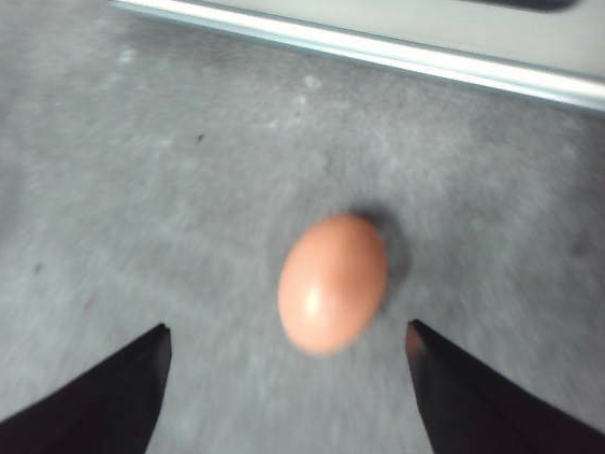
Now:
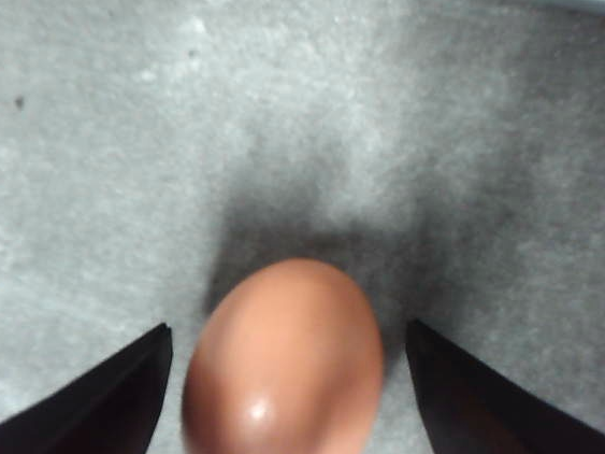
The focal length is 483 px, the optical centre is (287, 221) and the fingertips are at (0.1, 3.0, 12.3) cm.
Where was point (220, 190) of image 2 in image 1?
[307, 188]
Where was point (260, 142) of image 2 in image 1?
[330, 162]
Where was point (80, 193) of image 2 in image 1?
[228, 187]
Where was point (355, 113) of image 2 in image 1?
[384, 147]
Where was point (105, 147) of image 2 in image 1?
[244, 163]
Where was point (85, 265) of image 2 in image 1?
[226, 227]
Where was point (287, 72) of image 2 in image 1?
[348, 125]
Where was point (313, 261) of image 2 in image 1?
[351, 218]
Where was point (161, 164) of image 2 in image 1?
[274, 172]
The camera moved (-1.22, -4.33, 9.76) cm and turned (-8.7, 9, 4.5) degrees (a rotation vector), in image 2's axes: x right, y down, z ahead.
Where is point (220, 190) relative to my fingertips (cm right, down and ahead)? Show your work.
Same point in image 1: (307, 188)
Lens distortion: small
Without the rotation = (307, 188) rotated by (8.7, -9, -4.5) degrees = (225, 114)
Parallax in y = 114 - 190 = -76 px
Pixels from centre = 114 - 221 = -107 px
Depth = (focal length * move down - pixels from centre * move ahead) / parallax = (483 * (-4.33) - (-107) * 9.76) / (-76) = (-2091.39 - (-1044.32)) / (-76) = -1047.07 / (-76) = 13.8 cm
Right of the camera = (x - centre x) * depth / focal length = (220 - 287) * 13.8 / 483 = -1.9 cm
Down from the camera = (y - centre y) * depth / focal length = (190 - 221) * 13.8 / 483 = -0.9 cm
From the fingertips = (right, down, depth) - fingertips = (-1.9, -0.9, 13.8) - (0.1, 3.0, 12.3) = (-2.0, -3.9, 1.5) cm
Is that point where the fingertips would close? no
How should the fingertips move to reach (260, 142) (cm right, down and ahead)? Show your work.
Same point in image 1: (330, 162)
Lens distortion: small
Without the rotation = (330, 162) rotated by (8.7, -9, -4.5) degrees = (246, 85)
Parallax in y = 85 - 142 = -57 px
Pixels from centre = 85 - 221 = -136 px
Depth = (focal length * move down - pixels from centre * move ahead) / parallax = (483 * (-4.33) - (-136) * 9.76) / (-57) = (-2091.39 - (-1327.36)) / (-57) = -764.03 / (-57) = 13.4 cm
Right of the camera = (x - centre x) * depth / focal length = (260 - 287) * 13.4 / 483 = -0.7 cm
Down from the camera = (y - centre y) * depth / focal length = (142 - 221) * 13.4 / 483 = -2.2 cm
From the fingertips = (right, down, depth) - fingertips = (-0.7, -2.2, 13.4) - (0.1, 3.0, 12.3) = (-0.8, -5.2, 1.1) cm
Is that point where the fingertips would close? no
